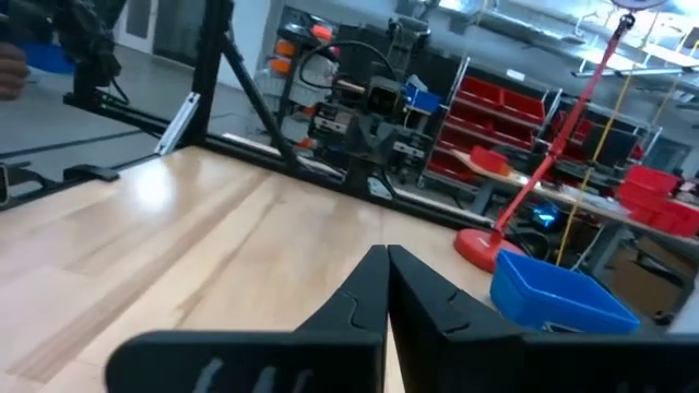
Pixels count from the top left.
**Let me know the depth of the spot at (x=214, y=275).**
Approximately 0.37 m.

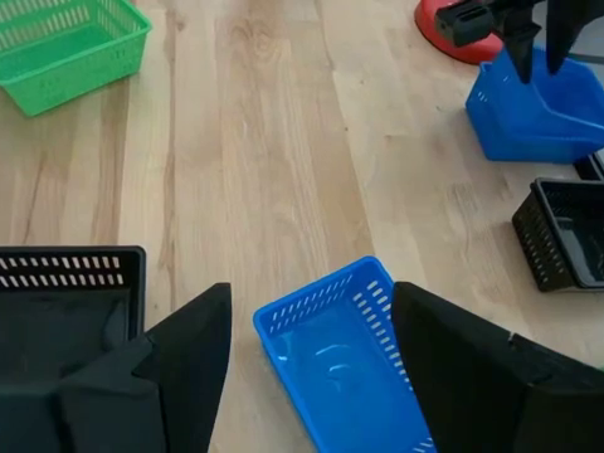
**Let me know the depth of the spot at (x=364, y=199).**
Approximately 0.42 m.

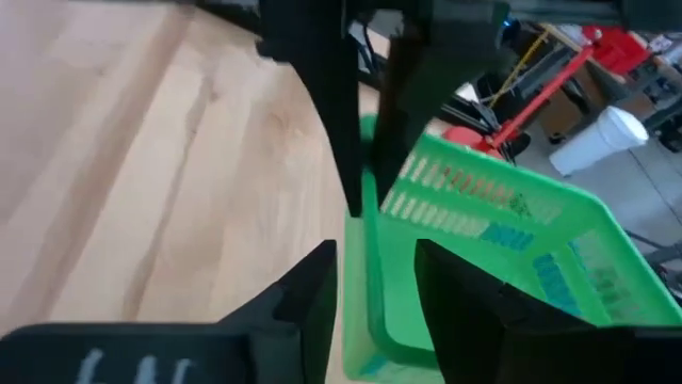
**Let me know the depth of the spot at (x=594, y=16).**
Approximately 0.10 m.

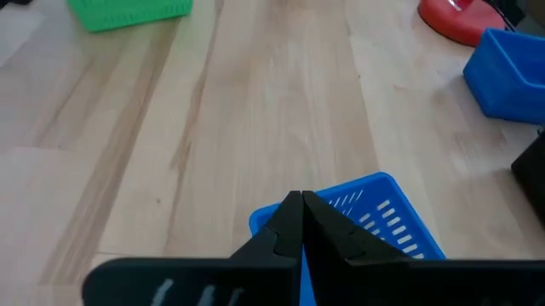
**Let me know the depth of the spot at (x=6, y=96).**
Approximately 0.25 m.

